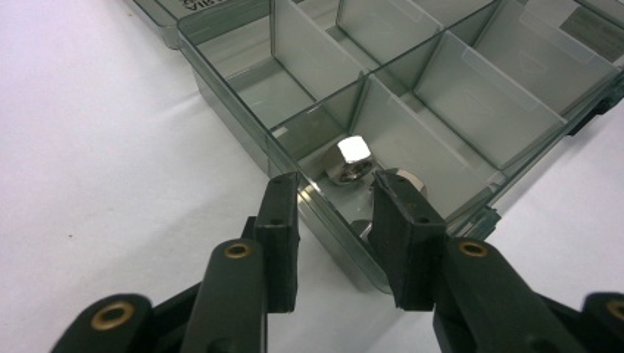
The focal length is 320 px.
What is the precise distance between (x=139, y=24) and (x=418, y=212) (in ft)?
0.636

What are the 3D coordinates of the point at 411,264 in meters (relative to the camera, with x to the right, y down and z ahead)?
(0.022, 0.019, 0.070)

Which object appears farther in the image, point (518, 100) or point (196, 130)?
point (196, 130)

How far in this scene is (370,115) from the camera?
0.139 m

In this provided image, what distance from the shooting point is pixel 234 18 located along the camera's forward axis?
0.144 m

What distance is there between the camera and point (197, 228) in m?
0.134

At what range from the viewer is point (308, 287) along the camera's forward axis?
128 mm

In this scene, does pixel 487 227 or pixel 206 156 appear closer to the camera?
pixel 487 227

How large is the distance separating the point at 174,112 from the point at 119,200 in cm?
5.0

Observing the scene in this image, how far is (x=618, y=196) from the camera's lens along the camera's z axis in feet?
0.532

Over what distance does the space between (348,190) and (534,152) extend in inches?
3.22

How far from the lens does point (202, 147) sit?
0.151m

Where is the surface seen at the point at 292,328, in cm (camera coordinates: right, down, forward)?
(-0.8, 5.7, 12.0)

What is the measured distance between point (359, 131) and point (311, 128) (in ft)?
0.103

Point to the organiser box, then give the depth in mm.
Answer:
(473,96), 150 mm

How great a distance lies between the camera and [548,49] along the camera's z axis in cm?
15.7

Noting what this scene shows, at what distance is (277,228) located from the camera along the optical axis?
6.6cm

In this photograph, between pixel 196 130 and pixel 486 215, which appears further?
pixel 196 130
